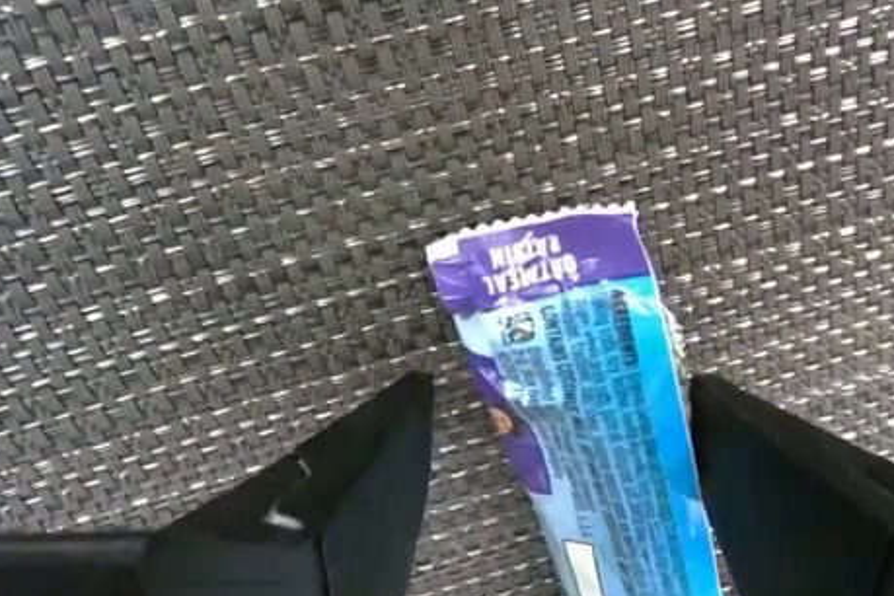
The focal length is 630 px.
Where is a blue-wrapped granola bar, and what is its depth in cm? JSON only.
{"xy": [544, 277], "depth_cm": 8.5}
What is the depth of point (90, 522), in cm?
11.1
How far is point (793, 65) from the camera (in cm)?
10.1
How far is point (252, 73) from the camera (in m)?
0.090
